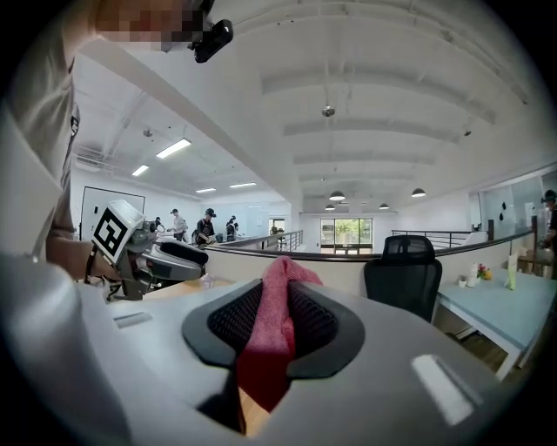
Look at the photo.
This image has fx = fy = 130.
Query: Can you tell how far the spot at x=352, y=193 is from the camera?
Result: 6.21 meters
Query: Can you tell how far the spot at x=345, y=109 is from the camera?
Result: 2.21 meters
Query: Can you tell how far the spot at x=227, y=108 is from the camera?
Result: 1.15 meters
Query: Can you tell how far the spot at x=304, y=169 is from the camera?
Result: 4.88 meters
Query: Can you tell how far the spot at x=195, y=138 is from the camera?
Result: 3.06 meters
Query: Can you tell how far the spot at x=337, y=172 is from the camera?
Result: 4.94 meters
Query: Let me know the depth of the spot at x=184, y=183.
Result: 5.63 meters
